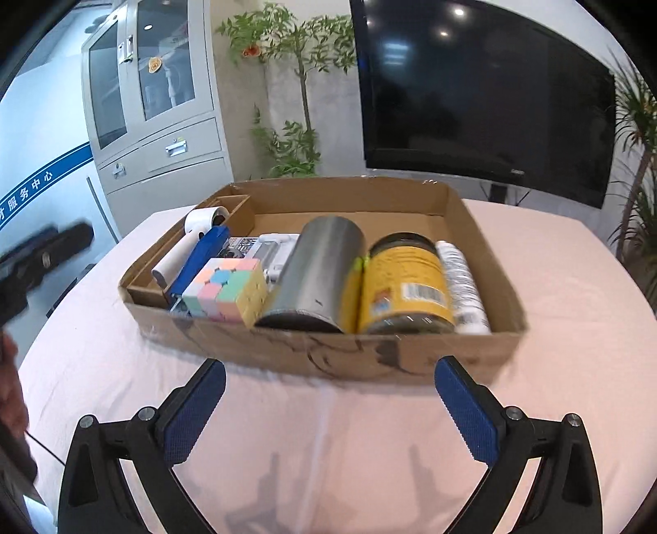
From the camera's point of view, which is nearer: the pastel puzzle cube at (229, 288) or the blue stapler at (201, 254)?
pastel puzzle cube
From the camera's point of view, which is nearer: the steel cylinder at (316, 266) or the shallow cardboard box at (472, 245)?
steel cylinder
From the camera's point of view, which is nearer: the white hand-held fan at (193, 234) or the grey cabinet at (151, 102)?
white hand-held fan
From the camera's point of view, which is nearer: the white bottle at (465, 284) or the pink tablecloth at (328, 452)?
pink tablecloth
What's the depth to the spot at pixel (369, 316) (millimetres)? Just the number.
207
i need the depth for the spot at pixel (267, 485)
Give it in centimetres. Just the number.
15.6
